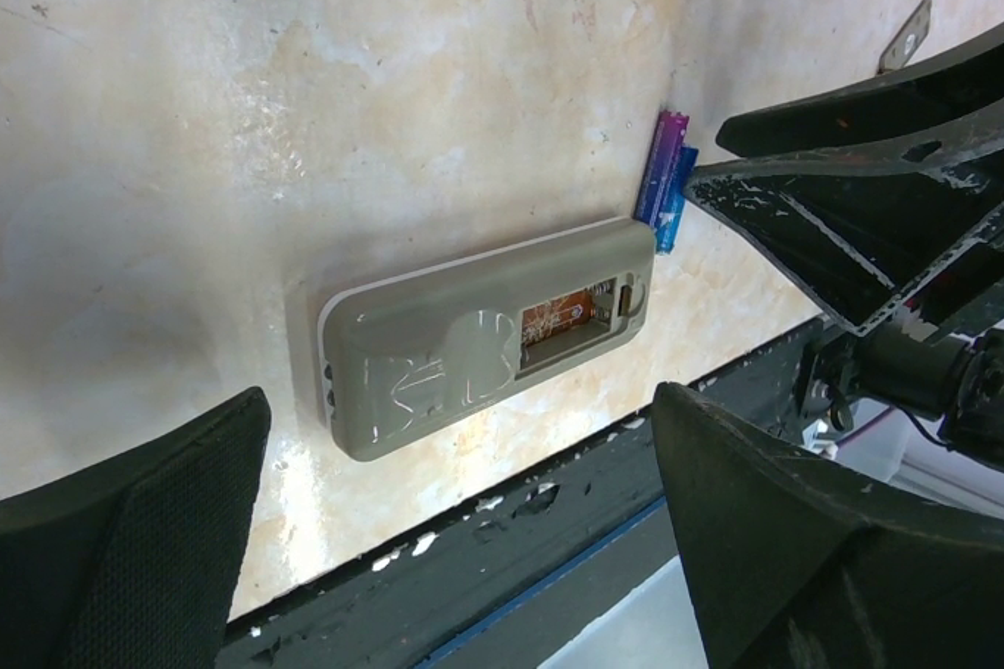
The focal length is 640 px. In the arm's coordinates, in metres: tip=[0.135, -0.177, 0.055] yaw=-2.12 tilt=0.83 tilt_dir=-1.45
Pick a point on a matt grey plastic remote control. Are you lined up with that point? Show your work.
Matt grey plastic remote control: pixel (449, 353)
Spot straight below the gripper: (399, 360)
Error right in the picture ≈ 0.015 m
Error up in the picture ≈ -0.002 m
Picture right, in the arm's axes = (cos(yaw), sin(yaw)) = (cos(-2.12), sin(-2.12)) = (-0.522, -0.853)
Picture up, in the arm's axes = (-sin(yaw), cos(yaw)) = (0.853, -0.522)
Move = error right × picture right + error up × picture up = 0.015 × (-0.522, -0.853) + (-0.002) × (0.853, -0.522) = (-0.010, -0.012) m
New position = tip + move = (0.135, -0.177) + (-0.010, -0.012) = (0.125, -0.189) m
Distance to move = √((-0.010)² + (-0.012)²) = 0.016 m
Lined up (within 0.02 m)? 0.016 < 0.02, so yes
